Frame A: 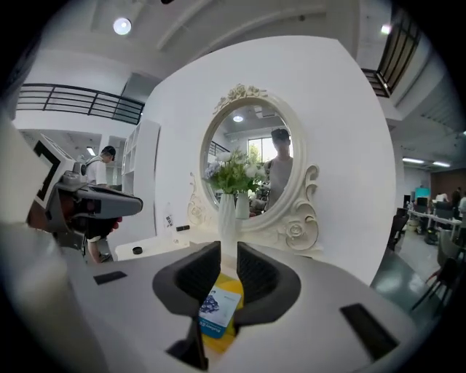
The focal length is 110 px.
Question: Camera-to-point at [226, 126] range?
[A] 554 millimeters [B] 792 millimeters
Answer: A

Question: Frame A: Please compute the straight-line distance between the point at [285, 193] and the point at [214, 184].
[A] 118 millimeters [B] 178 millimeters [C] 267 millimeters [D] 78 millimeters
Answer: C

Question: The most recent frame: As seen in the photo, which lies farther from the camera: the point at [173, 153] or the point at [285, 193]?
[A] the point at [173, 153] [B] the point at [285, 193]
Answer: A

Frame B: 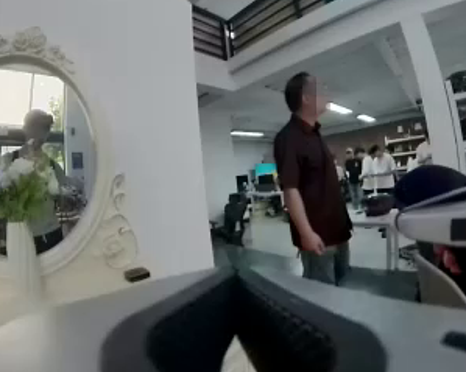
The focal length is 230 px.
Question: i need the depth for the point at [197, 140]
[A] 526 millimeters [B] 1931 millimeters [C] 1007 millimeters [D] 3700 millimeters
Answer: C

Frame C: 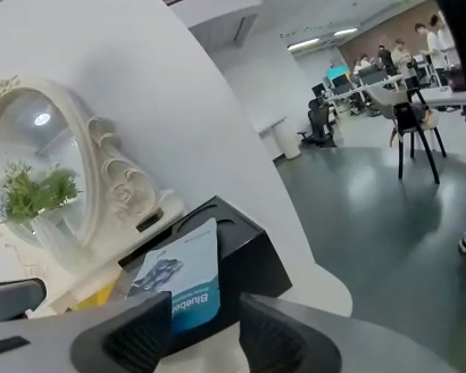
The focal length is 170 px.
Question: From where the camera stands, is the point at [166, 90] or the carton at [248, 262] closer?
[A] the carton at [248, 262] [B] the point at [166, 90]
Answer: A

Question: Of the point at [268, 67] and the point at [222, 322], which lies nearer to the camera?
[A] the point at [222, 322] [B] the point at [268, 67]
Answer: A

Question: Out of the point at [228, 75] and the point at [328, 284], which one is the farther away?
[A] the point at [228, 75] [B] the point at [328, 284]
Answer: A

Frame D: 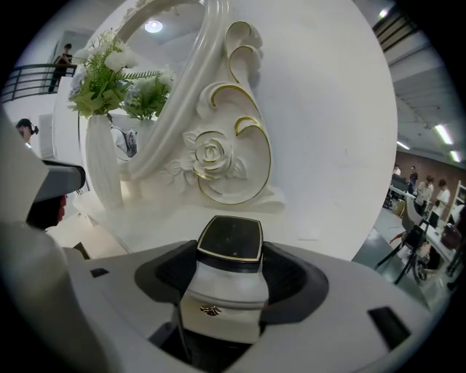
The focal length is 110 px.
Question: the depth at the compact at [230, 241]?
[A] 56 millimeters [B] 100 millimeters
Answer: B

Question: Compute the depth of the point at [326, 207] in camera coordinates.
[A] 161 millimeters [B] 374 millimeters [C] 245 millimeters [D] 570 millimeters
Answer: A

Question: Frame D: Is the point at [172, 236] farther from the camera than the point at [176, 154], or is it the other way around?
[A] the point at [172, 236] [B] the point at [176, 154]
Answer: B

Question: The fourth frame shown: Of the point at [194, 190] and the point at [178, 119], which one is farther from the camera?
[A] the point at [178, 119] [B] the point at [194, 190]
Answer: B

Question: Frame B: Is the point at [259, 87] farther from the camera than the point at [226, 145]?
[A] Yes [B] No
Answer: B

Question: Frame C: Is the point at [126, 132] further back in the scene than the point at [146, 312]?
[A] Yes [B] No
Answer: A

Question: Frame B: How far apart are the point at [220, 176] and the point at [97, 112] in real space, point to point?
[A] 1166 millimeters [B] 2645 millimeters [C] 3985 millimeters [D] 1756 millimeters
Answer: C

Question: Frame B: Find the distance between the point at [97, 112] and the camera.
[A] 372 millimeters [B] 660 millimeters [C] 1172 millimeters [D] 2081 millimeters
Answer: B

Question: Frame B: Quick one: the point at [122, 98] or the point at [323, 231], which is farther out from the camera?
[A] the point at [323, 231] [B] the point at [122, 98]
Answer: A

